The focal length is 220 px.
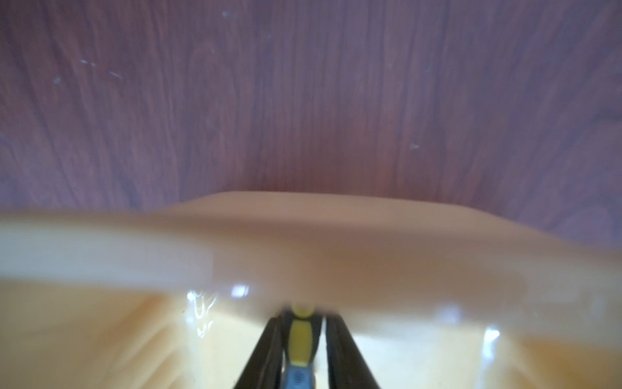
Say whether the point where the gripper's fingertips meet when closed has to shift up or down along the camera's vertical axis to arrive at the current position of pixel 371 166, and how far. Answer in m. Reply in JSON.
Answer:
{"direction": "up", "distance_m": 0.061}

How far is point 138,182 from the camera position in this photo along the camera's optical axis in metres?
0.091

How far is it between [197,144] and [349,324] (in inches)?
3.77

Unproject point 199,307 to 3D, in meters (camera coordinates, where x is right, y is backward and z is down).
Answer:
(-0.053, -0.107, 0.050)

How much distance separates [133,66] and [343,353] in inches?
4.65

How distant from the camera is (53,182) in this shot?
0.097m

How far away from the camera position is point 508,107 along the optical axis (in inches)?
2.64

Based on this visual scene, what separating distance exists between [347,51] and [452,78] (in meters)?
0.034

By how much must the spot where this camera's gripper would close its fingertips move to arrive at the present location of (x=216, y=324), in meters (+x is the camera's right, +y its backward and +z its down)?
(-0.045, -0.013, 0.008)

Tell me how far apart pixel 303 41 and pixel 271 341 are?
9.4 centimetres

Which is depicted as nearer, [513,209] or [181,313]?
[513,209]

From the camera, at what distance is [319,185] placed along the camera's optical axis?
0.081 m

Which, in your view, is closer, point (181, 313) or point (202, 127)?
point (202, 127)

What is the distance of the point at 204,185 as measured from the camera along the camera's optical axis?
3.45 inches

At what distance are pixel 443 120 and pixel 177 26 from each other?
9.3 centimetres

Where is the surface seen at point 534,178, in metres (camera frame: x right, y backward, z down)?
(0.075, -0.071, -0.006)

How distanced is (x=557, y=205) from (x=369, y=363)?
96mm

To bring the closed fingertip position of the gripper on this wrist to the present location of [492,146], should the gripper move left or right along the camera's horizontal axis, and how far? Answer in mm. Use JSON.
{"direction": "right", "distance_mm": 60}

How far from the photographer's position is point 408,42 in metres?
0.066

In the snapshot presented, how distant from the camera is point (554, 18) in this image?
0.198 feet

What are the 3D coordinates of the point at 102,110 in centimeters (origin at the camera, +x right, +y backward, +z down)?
(-8.0, -8.5, -3.3)

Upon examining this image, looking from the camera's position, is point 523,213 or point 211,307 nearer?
point 523,213

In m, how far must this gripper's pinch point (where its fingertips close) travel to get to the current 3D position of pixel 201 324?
0.055

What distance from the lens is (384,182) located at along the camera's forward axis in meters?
0.078

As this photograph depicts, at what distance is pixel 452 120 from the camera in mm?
70
